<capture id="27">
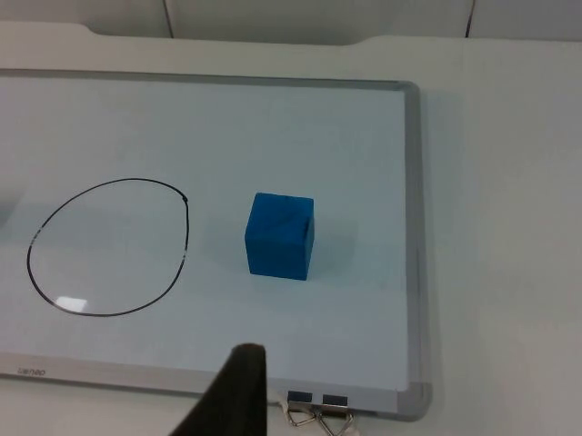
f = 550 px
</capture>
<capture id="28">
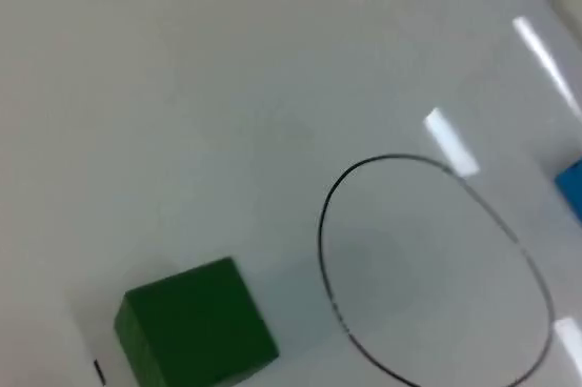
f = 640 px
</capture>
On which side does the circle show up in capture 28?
Right.
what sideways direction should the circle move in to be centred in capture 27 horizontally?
Right.
